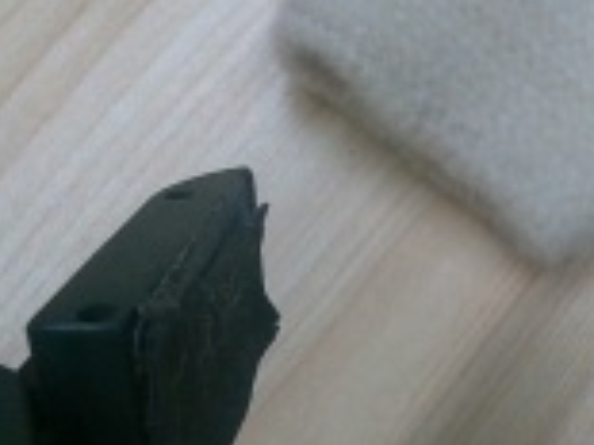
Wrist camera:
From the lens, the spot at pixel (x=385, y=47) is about 15.3 centimetres away.
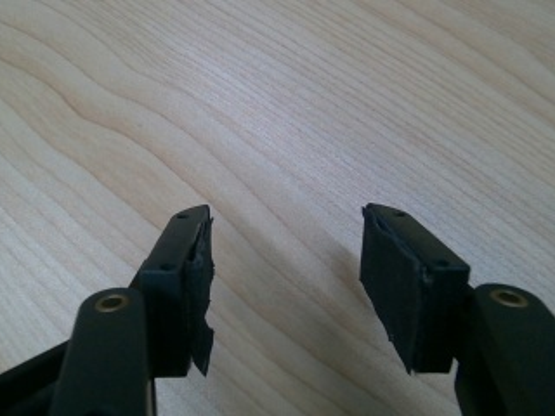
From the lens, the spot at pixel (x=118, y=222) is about 12.5 centimetres away.
